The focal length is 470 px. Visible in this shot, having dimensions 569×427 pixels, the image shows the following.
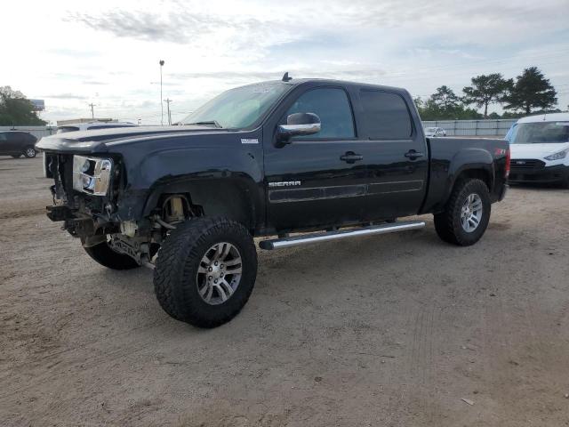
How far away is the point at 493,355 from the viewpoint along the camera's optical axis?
336 centimetres

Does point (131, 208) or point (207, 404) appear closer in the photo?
point (207, 404)

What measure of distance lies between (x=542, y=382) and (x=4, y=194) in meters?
12.0

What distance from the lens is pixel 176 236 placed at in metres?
3.53

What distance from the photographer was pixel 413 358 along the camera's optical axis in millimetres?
3320

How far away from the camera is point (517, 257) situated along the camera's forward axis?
5.74 metres

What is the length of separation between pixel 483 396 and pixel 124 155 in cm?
286

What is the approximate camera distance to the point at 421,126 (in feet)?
18.5

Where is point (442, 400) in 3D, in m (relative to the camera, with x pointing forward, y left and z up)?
(2.81, -0.95, -1.12)

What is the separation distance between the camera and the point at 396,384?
117 inches

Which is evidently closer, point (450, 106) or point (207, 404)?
point (207, 404)

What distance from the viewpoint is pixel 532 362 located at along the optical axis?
3.26 metres

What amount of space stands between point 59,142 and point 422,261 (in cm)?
410

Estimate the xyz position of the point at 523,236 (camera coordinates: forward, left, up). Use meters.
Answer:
(6.80, -3.47, -0.33)

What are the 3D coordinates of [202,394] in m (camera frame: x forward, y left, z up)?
(2.88, 0.51, -1.11)

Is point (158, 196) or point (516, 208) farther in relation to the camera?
point (516, 208)

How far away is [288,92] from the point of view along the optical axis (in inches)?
173

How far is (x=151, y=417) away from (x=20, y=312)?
83.6 inches

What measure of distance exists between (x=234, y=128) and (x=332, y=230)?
1531 mm

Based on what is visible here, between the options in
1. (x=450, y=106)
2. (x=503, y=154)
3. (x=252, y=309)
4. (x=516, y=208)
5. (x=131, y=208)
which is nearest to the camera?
(x=131, y=208)

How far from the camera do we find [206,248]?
139 inches

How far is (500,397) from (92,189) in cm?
313

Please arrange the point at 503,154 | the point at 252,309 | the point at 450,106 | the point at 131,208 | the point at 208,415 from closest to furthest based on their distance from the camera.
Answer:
the point at 208,415
the point at 131,208
the point at 252,309
the point at 503,154
the point at 450,106
